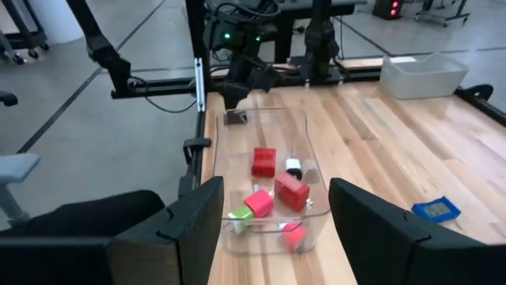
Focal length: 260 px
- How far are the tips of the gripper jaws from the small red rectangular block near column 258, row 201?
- 0.316 m.
